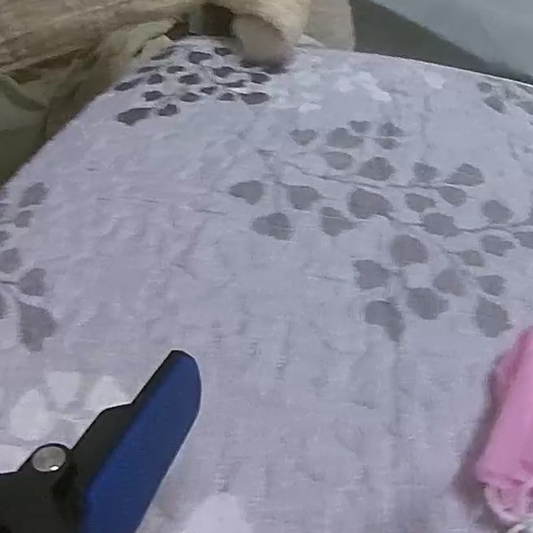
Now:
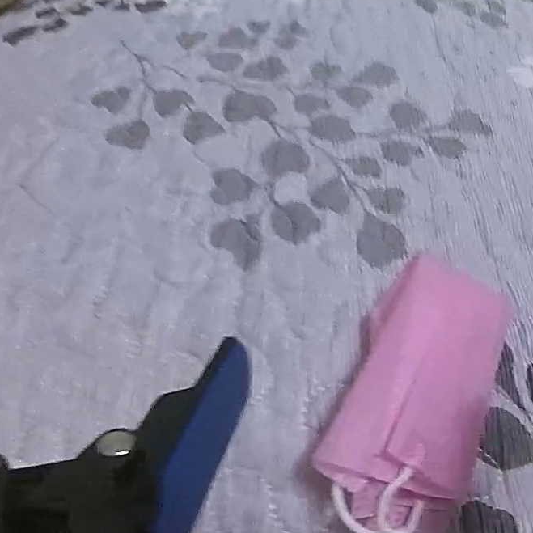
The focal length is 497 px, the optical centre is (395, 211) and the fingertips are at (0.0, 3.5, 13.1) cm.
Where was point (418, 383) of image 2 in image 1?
out of view
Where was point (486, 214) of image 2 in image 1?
out of view
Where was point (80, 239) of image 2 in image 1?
[251, 316]
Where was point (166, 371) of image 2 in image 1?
[342, 418]
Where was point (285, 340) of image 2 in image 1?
[435, 393]
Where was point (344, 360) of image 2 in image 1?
[477, 405]
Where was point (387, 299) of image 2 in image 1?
[508, 361]
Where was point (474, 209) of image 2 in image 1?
out of view
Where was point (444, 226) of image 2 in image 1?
out of view
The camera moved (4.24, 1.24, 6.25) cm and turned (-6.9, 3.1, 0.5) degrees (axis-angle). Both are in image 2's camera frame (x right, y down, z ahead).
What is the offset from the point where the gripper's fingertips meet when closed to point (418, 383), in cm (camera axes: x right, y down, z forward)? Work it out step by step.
In image 1: out of view, so can't triangulate
Depth by eye ≈ 13.2 cm
Right of the camera ≈ 0.6 cm
Down from the camera ≈ 4.8 cm
Offset = (right, down, depth) − fingertips = (0.6, 4.8, 13.2) − (0.0, 3.5, 13.1) = (0.6, 1.3, 0.1) cm
Is that point where the fingertips would close? maybe
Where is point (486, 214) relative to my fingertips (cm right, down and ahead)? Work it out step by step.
In image 1: out of view, so can't triangulate
Depth by eye ≈ 21.6 cm
Right of the camera = (x − centre x) × depth / focal length = (486 − 395) × 21.6 / 497 = 4.0 cm
Down from the camera = (y − centre y) × depth / focal length = (214 − 211) × 21.6 / 497 = 0.1 cm
Offset = (right, down, depth) − fingertips = (4.0, 0.1, 21.6) − (0.0, 3.5, 13.1) = (4.0, -3.4, 8.5) cm
Is that point where the fingertips would close? no
